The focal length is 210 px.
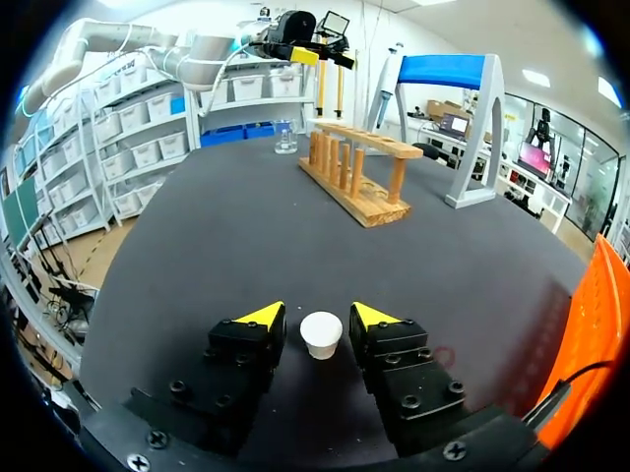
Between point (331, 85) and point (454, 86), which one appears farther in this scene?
point (331, 85)

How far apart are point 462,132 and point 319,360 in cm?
234.2

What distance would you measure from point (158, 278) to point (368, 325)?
18.4 centimetres

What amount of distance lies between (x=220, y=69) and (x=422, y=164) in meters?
0.531

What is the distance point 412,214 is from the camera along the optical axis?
9.78 inches

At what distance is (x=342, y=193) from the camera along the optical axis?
0.261 m

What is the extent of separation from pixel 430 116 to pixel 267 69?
258.8 centimetres

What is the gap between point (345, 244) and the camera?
7.82 inches

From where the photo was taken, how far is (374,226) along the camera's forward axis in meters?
0.224

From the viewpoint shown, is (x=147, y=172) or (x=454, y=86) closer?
(x=454, y=86)

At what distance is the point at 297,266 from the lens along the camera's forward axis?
0.567ft

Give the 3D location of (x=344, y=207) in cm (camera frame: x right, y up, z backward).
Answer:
(3.1, 2.8, -25.8)

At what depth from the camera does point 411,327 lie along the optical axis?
77 millimetres

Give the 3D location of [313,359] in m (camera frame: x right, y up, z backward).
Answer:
(-0.003, -0.077, -0.107)

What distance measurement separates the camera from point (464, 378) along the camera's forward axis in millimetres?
82

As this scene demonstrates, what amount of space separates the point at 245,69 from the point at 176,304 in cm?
235.4

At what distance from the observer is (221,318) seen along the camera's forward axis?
0.126 meters

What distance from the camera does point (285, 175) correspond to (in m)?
0.356

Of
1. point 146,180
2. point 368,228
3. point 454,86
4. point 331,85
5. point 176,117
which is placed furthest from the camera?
point 331,85

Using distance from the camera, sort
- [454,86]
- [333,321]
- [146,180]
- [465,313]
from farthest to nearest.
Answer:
[146,180] > [454,86] > [465,313] > [333,321]

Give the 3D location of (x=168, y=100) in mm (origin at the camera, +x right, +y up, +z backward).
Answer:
(-1370, 1184, -1236)

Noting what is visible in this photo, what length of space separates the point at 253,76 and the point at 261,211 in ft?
5.935
